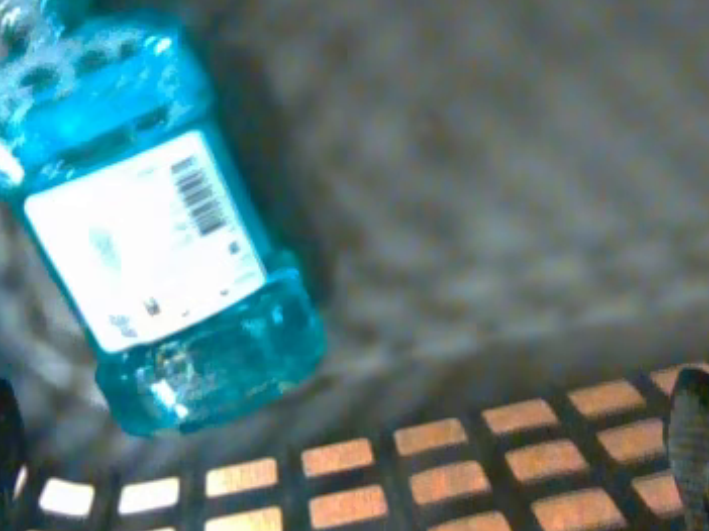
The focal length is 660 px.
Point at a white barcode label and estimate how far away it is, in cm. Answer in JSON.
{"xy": [138, 229], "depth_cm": 20.4}
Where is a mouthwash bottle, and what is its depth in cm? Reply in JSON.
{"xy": [89, 120], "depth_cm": 20.0}
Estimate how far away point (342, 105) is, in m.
0.239
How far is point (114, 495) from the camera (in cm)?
24.0
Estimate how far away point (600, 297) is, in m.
0.273
